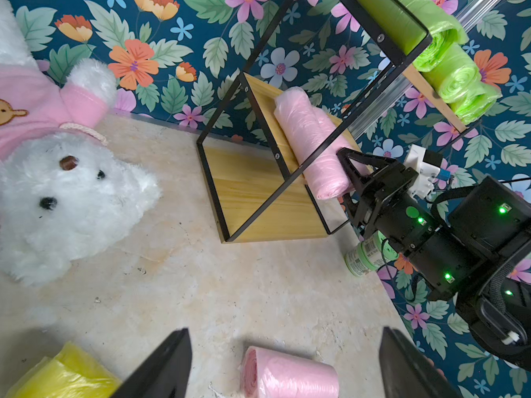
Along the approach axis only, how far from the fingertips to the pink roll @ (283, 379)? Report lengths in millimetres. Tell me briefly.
That'd be 131mm.
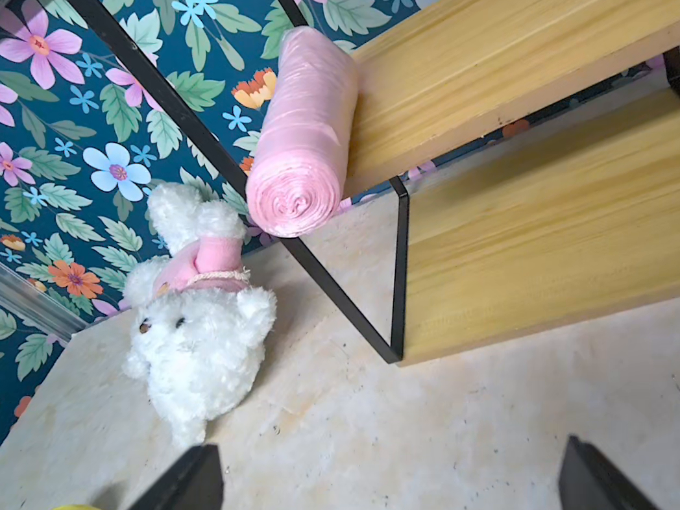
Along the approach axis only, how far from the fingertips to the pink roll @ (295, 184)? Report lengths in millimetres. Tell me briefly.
That'd be 129mm.
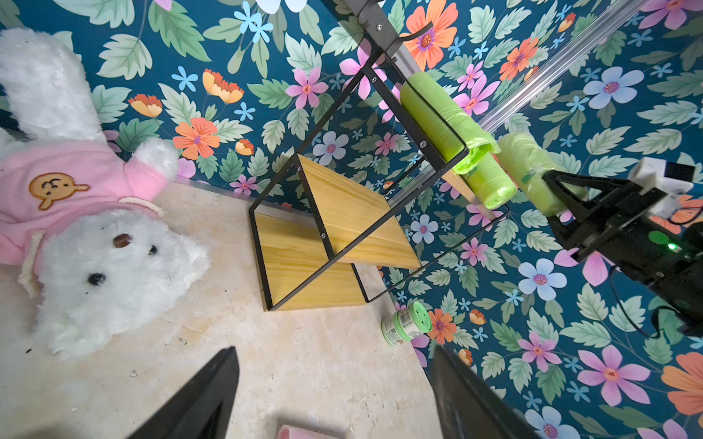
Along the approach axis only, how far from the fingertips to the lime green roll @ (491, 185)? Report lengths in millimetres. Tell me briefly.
That'd be 240mm.
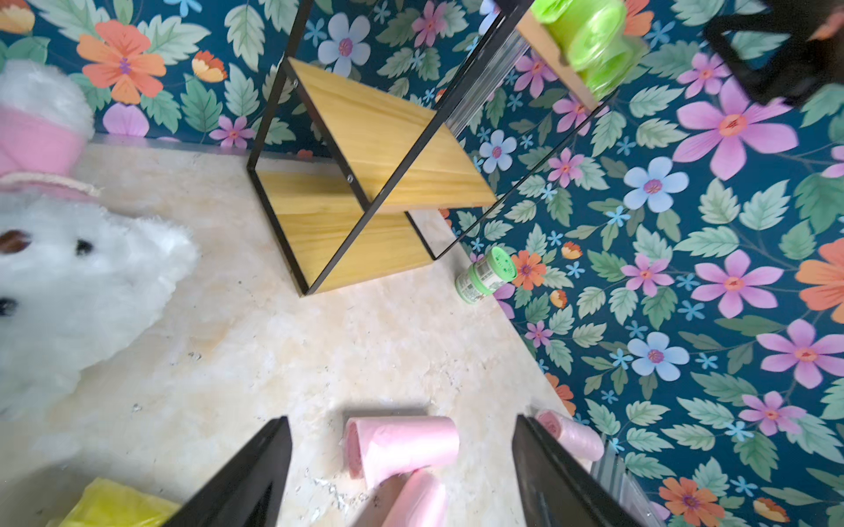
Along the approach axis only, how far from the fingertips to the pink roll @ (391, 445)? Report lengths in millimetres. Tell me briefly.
That'd be 132mm.
